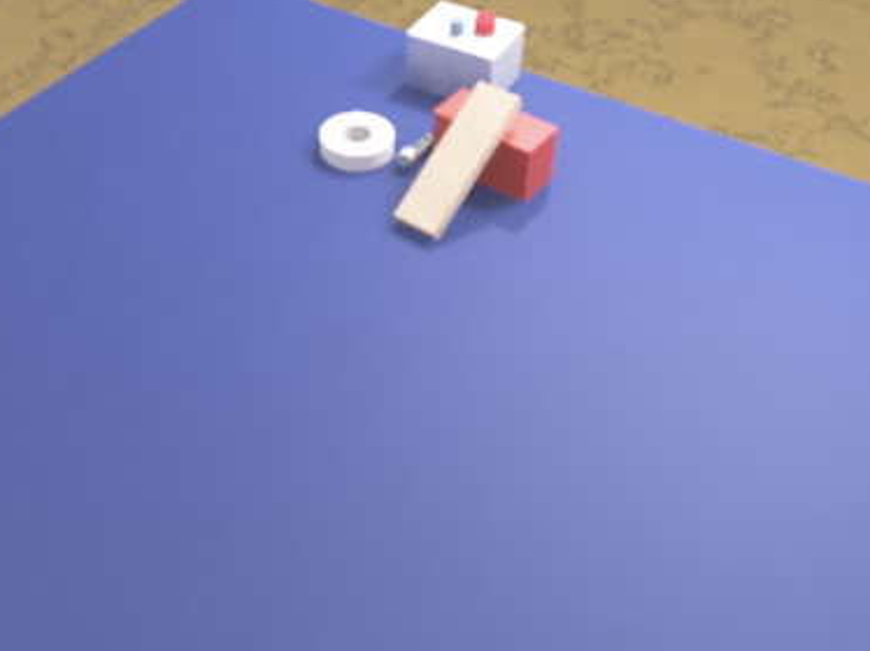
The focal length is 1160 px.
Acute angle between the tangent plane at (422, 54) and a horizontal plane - 90°
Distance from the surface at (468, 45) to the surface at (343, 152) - 7.2 inches
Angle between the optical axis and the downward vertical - 46°
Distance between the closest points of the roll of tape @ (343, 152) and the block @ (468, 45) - 3.7 inches
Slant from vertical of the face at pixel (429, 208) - 59°
